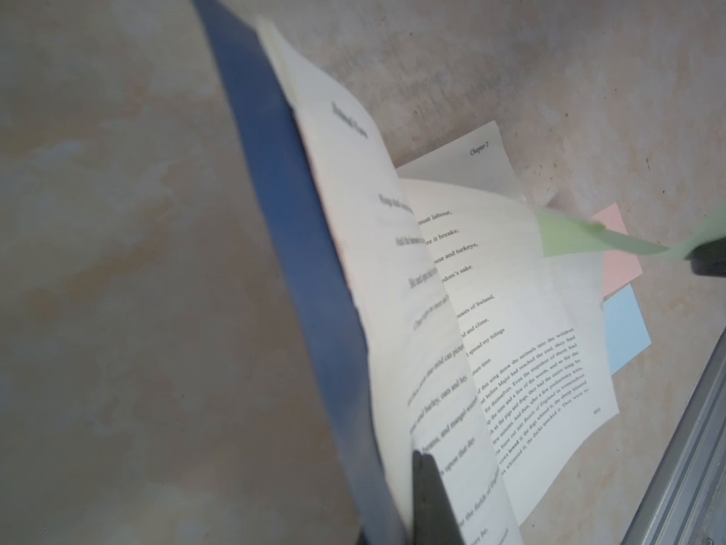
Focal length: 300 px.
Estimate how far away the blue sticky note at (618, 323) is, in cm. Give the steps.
Real size ~ 5.3 cm
Edge pixels: (610, 297), (631, 359)
Size in the image = sqrt((631 - 610)**2 + (359 - 297)**2) = 65 px
Distance from the camera = focal length * real size / size in the image = 300 * 5.3 / 65 = 24.5 cm
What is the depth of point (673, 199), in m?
0.295
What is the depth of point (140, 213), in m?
0.121
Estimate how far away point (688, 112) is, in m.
0.321
